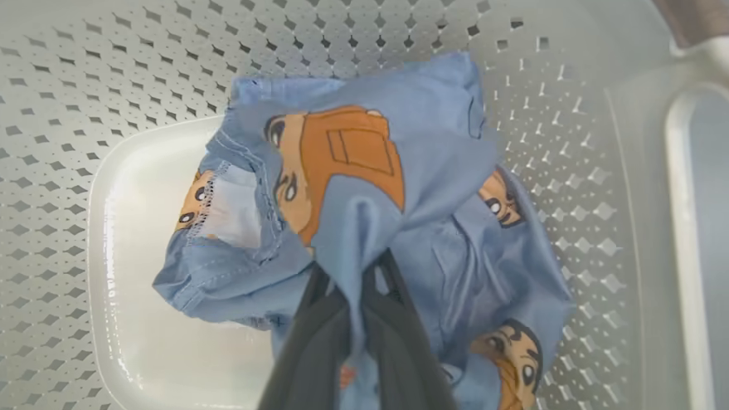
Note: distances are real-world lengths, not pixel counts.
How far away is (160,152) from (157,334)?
9.7 centimetres

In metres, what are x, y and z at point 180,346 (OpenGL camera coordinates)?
(-0.097, -0.075, -0.214)

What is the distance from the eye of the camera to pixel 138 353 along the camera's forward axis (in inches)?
8.36

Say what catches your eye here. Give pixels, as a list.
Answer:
- cream basket [27,124]
- light blue garment [451,240]

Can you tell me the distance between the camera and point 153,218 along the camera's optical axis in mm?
211

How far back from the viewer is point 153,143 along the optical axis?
21.1cm

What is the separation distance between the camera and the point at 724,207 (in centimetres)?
26.9

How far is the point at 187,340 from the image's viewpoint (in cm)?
21.4

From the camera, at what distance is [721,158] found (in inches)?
10.52

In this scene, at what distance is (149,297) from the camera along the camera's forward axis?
8.41 inches

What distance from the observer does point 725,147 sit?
0.876 ft

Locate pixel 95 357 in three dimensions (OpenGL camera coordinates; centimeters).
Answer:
(-14.1, -8.1, -20.9)
